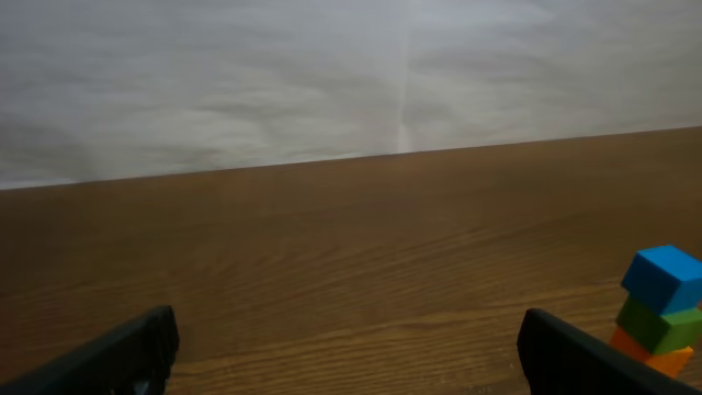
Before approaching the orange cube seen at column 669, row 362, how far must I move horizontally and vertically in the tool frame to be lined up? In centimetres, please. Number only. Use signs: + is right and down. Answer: +19.7, +11.5
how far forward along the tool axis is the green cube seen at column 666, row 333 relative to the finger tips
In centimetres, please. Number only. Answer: 9.0
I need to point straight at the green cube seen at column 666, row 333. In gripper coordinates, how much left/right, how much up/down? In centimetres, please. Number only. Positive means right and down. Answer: +18.2, +8.7
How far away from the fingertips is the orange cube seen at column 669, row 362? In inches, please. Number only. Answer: 9.7
